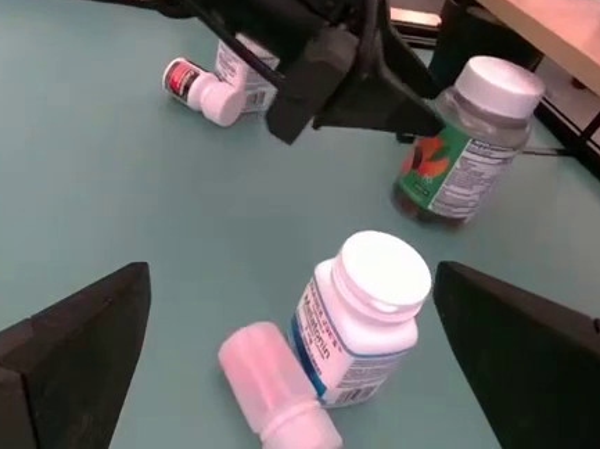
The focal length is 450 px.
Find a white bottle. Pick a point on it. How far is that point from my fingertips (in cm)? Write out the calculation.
Where the fingertips would meet: at (292, 277), depth ~ 10.9 cm
White bottle: at (352, 333), depth ~ 18.3 cm
Forward = object depth - fingertip depth = 18.3 - 10.9 = 7.4 cm
Right of the fingertips ~ 3.2 cm
Down from the fingertips ~ 3.5 cm
Distance = sqrt(forward**2 + right**2 + down**2) = sqrt(7.4**2 + 3.2**2 + 3.5**2) = 8.8 cm
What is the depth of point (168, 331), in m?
0.237
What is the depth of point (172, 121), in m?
0.374
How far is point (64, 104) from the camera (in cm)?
36.3
